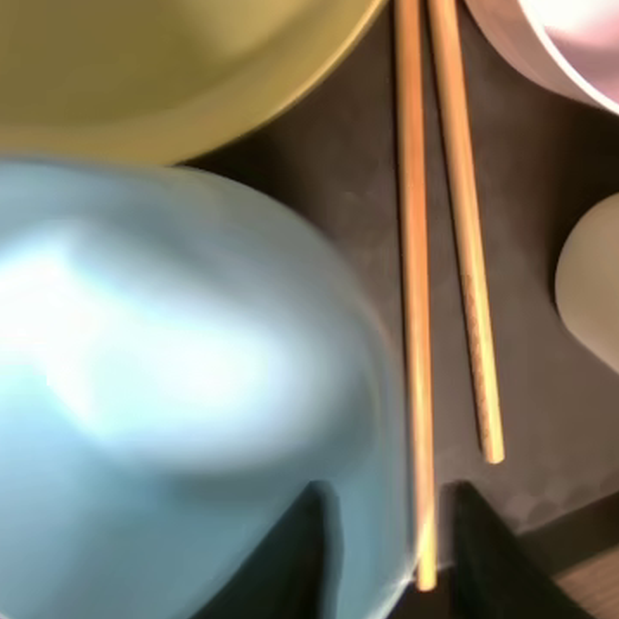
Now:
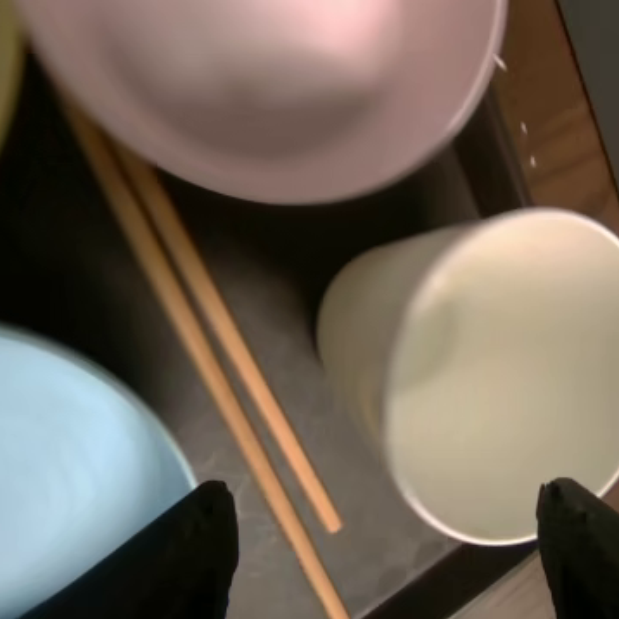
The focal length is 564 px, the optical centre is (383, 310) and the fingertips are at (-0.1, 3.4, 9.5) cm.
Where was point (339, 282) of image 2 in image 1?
[598, 218]
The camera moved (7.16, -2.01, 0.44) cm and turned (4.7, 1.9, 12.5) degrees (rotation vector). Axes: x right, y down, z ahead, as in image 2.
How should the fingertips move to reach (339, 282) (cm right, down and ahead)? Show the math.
Same point in image 1: (598, 218)
Lens distortion: small
Corrected for the turn = (598, 218) rotated by (-4.7, -1.9, -12.5) degrees = (555, 224)
Shift in x = 555 - 339 = 216 px
Pixels from centre = 555 - 383 = 172 px
Depth = (focal length × move right - pixels from centre × move ahead) / shift = (564 × 7.16 - 172 × 0.44) / 216 = (4038.24 - 75.68) / 216 = 3962.56 / 216 = 18.3 cm
Right of the camera = (x - centre x) × depth / focal length = (339 - 383) × 18.3 / 564 = -1.4 cm
Down from the camera = (y - centre y) × depth / focal length = (282 - 310) × 18.3 / 564 = -0.9 cm
Offset = (right, down, depth) - fingertips = (-1.4, -0.9, 18.3) - (-0.1, 3.4, 9.5) = (-1.3, -4.3, 8.8) cm
Between the fingers? no
